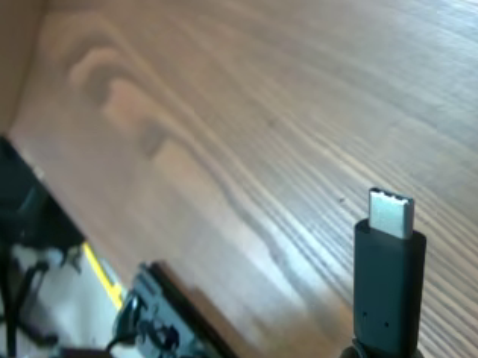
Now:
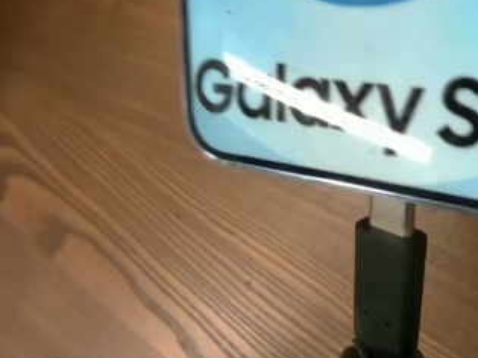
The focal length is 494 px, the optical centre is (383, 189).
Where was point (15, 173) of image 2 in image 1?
[118, 76]
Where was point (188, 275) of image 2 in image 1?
[281, 187]
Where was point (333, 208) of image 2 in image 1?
[439, 124]
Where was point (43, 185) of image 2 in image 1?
[142, 88]
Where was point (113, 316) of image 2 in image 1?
[208, 222]
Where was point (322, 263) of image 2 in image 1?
[423, 185]
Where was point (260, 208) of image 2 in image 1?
[357, 120]
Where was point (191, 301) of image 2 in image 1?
[284, 214]
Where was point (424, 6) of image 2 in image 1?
out of view
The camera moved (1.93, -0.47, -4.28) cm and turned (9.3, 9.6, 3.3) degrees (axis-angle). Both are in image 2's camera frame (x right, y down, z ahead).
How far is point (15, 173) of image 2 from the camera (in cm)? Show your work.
In image 1: (118, 76)
Lens distortion: too large to triangulate
Depth ≈ 56.4 cm
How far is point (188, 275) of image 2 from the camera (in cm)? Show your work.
In image 1: (281, 187)
Lens distortion: small
With the camera's turn undone = (281, 187) rotated by (-9.3, -9.6, -3.3) degrees = (191, 279)
Parallax in y = 279 - 275 = 4 px, too small to triangulate
Depth ≈ 44.4 cm
